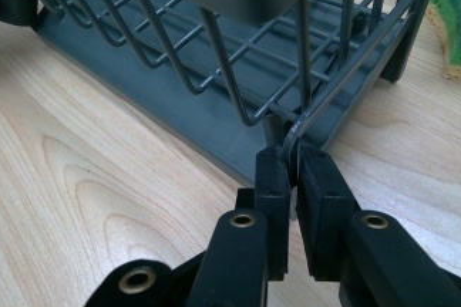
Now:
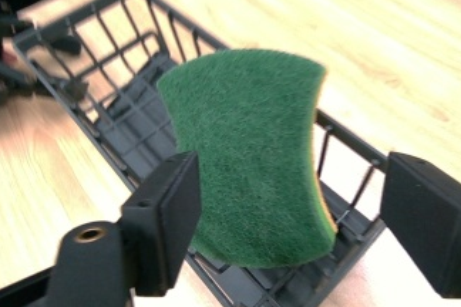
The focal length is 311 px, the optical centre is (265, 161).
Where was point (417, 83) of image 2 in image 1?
out of view
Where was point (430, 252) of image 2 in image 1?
on the gripper
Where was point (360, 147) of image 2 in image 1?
out of view
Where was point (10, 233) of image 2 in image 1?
out of view
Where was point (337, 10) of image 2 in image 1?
out of view
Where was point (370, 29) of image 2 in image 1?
out of view
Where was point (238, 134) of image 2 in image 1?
out of view
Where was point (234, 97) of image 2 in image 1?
out of view
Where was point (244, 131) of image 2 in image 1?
out of view
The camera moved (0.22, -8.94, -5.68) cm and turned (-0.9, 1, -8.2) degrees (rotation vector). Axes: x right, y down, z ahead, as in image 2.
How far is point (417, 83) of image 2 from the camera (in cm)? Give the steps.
In image 1: out of view, so can't triangulate
Estimated depth ≈ 28.7 cm
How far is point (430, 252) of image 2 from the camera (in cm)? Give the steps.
In image 1: it moves with the camera, so can't triangulate
Estimated depth ≈ 7.7 cm
